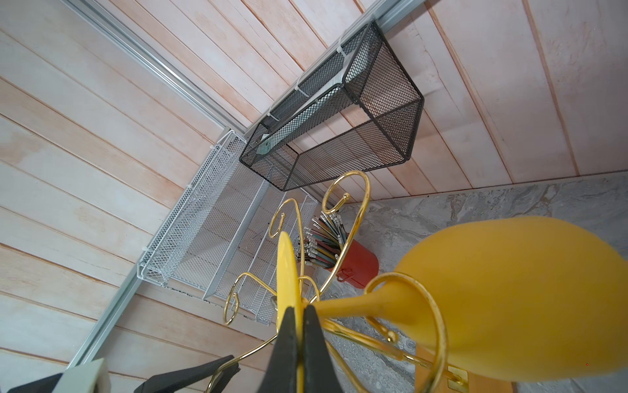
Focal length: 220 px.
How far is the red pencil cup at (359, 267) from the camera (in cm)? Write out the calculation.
Actual span ≈ 8.6 cm
Endpoints: (351, 285), (368, 250)
Span in pixels = √((368 − 351)² + (285 − 250)²) = 39 px
Distance from the camera = focal length × actual span ÷ span in pixels = 220 × 8.6 ÷ 39 = 48.5 cm
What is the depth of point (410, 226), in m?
0.52
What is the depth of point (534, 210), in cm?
35.8
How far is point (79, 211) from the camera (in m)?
0.46
